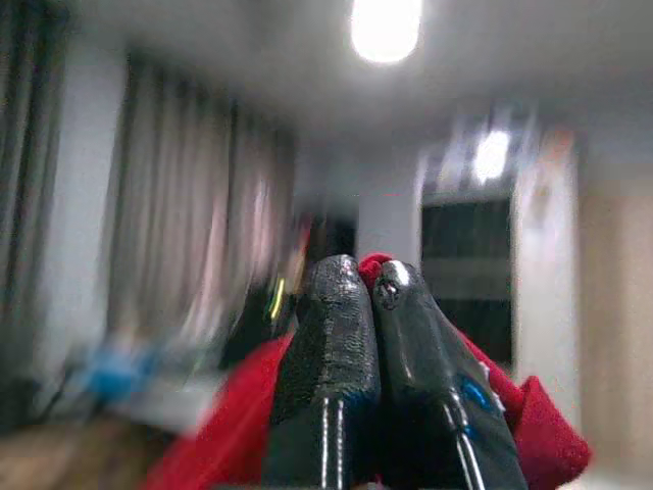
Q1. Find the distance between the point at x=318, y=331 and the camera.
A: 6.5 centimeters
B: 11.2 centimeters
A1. A

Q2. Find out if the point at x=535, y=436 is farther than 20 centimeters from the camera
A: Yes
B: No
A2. B

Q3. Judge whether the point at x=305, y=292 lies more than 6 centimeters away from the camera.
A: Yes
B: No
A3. A

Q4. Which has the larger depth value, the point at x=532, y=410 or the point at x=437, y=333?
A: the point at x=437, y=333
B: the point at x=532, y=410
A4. B

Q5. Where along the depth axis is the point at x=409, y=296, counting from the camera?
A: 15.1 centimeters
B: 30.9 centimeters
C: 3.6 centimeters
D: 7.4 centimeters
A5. D

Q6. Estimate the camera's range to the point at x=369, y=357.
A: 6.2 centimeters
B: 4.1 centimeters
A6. A

